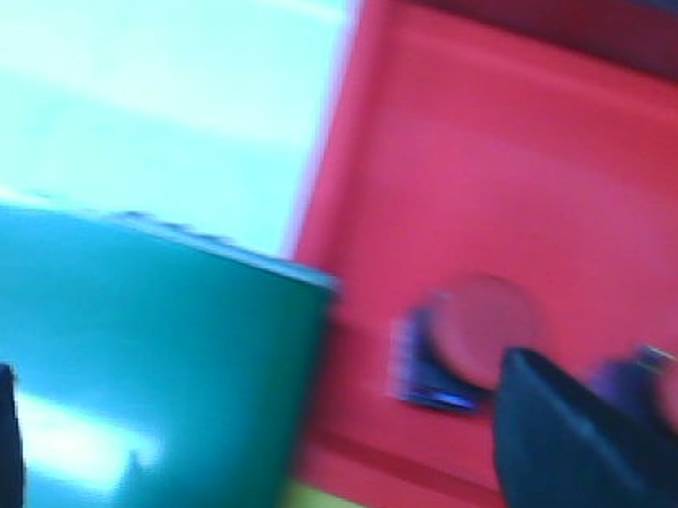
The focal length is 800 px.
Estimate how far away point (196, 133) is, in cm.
36.6
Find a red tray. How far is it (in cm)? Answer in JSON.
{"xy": [517, 155], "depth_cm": 37.2}
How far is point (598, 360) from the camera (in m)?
0.342
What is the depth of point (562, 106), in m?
0.382
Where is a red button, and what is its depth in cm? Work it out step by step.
Location: (484, 316)
Edge pixels: (443, 361), (516, 286)
Size in pixels = √((516 - 443)² + (361 - 286)²) = 105 px
Real size ≈ 3.6 cm
Depth = focal length × real size / size in pixels = 800 × 3.6 / 105 = 27.4 cm
